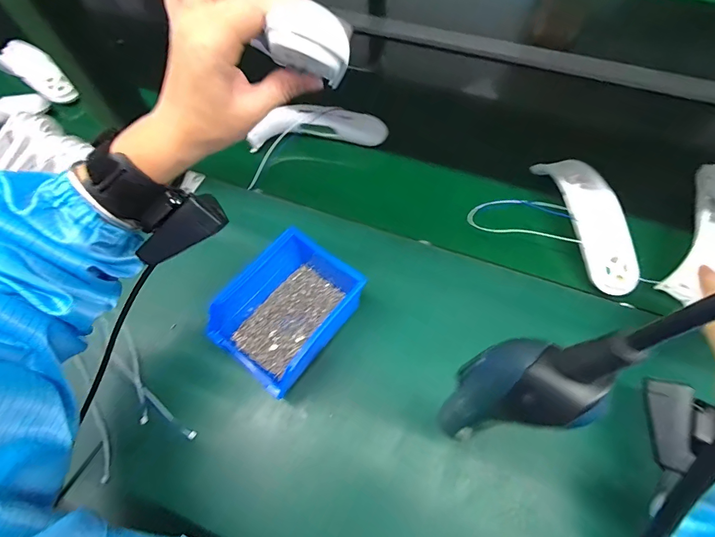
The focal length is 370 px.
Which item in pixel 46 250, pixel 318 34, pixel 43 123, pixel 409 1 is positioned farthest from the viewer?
pixel 409 1

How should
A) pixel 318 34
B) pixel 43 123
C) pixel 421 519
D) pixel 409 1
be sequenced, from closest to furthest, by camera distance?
pixel 318 34 → pixel 421 519 → pixel 43 123 → pixel 409 1

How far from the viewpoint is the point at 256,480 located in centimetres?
36.2

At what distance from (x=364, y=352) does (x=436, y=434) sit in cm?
10.9

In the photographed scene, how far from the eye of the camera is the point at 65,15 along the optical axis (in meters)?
0.41

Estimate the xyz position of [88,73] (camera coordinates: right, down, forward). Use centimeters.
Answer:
(-34.6, -25.1, 47.9)

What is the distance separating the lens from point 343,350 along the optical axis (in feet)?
1.34

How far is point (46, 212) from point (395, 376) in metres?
0.33

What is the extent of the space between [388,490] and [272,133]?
0.48 m

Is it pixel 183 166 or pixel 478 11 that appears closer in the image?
pixel 183 166

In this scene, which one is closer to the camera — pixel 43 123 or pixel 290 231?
pixel 290 231

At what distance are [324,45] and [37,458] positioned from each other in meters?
0.30

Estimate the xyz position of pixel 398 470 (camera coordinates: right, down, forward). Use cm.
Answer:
(4.0, 19.8, 36.5)

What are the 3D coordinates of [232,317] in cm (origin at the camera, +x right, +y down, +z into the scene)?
(-13.2, 5.2, 39.3)

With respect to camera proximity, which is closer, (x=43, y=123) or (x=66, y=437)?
(x=66, y=437)

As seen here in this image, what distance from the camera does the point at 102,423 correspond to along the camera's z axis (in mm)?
376

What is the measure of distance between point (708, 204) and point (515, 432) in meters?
0.35

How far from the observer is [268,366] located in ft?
1.29

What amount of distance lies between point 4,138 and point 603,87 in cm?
124.1

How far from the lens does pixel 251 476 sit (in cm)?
36.3

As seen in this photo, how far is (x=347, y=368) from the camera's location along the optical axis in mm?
400

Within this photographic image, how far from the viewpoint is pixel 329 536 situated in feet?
1.13

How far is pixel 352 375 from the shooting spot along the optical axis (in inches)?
15.67
